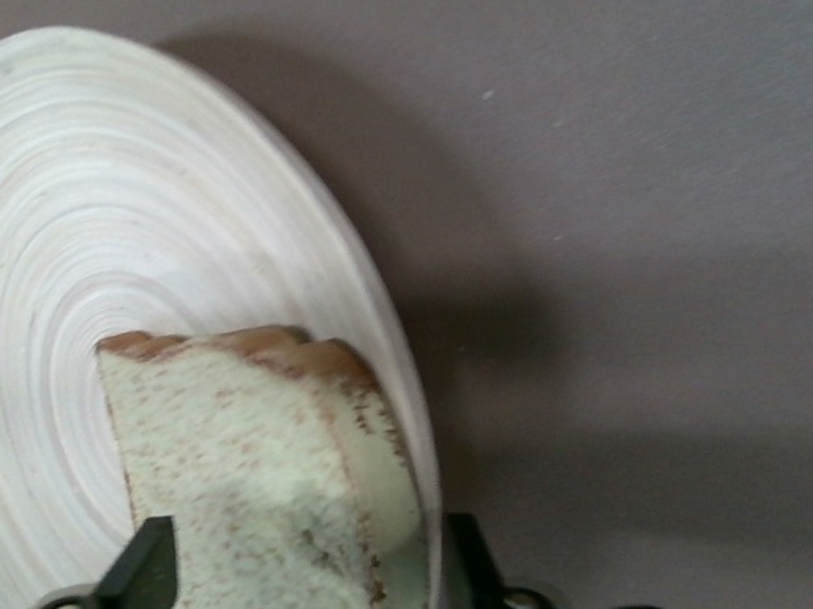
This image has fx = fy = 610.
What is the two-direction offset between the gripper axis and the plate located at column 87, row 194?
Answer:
left 8.9 cm, up 9.8 cm
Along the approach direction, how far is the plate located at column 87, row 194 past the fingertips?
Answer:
8.4 cm
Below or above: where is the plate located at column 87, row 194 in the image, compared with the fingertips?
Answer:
above
